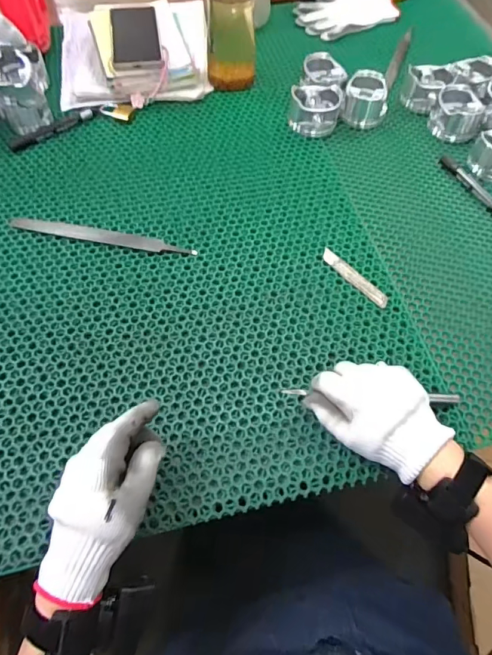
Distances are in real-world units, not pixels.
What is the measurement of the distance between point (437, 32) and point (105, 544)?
1.063m

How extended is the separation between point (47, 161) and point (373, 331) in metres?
0.509

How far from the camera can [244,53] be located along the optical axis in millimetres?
681

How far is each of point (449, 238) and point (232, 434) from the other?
0.384 m

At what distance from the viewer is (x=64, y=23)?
2.642 ft

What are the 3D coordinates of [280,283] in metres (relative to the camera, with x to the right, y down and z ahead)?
(0.041, -0.054, 0.530)

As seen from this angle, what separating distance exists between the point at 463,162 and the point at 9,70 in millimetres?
666

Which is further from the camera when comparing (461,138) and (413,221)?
(461,138)

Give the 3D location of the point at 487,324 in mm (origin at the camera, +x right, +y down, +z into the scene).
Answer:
(281, -4, 511)

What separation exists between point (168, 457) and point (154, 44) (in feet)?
2.064

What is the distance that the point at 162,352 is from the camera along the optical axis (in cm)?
48.2

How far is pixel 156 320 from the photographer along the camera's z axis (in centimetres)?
50.1

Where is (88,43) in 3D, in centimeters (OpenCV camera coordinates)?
(-26.5, -47.9, 73.9)

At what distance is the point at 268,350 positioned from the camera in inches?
19.08

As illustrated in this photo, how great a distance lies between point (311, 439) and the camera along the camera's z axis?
17.18 inches

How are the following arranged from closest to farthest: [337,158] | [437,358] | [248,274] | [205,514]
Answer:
[205,514]
[437,358]
[248,274]
[337,158]

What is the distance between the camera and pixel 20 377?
1.534 feet

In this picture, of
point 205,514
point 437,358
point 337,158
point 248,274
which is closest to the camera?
point 205,514

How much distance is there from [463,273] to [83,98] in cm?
61.6

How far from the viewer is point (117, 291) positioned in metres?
0.520

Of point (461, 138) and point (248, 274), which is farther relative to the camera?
point (461, 138)

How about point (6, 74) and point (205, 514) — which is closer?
point (205, 514)

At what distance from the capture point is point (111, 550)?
34.7 centimetres
